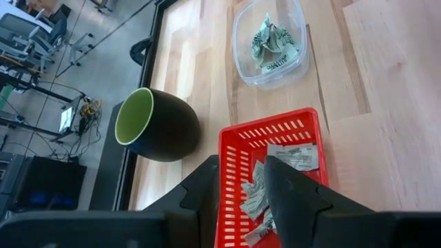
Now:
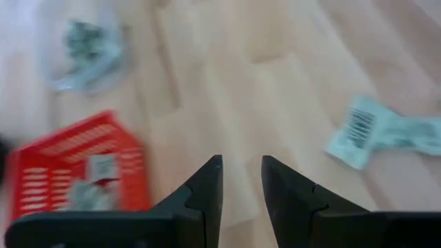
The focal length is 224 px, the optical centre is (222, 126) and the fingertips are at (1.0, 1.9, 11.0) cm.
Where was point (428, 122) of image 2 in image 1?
out of view
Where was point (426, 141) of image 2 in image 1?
out of view
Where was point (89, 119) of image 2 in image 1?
[292, 113]
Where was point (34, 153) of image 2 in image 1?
[232, 134]
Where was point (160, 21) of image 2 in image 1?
[342, 18]
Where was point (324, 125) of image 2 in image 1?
out of view
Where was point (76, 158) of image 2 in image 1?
[259, 144]
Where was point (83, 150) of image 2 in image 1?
[269, 138]
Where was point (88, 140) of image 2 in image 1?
[280, 130]
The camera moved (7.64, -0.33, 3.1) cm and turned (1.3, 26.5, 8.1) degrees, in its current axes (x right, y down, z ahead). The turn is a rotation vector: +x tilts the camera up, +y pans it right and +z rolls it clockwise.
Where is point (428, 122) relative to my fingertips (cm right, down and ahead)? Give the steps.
Same point in image 1: out of view, so can't triangulate
Depth ≈ 17.2 cm
Right of the camera ≈ 16.0 cm
Down from the camera ≈ -0.3 cm
Offset = (right, down, depth) − fingertips = (16.0, -0.3, 17.2) − (1.0, 1.9, 11.0) = (15.0, -2.2, 6.2) cm
If I closed now, would that point be between the fingertips? no
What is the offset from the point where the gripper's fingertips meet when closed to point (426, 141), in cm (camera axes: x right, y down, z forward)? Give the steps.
Same point in image 1: out of view, so can't triangulate
Depth ≈ 17.2 cm
Right of the camera ≈ 15.9 cm
Down from the camera ≈ 1.2 cm
Offset = (right, down, depth) − fingertips = (15.9, 1.2, 17.2) − (1.0, 1.9, 11.0) = (14.9, -0.7, 6.2) cm
If I closed now, would that point be between the fingertips? no
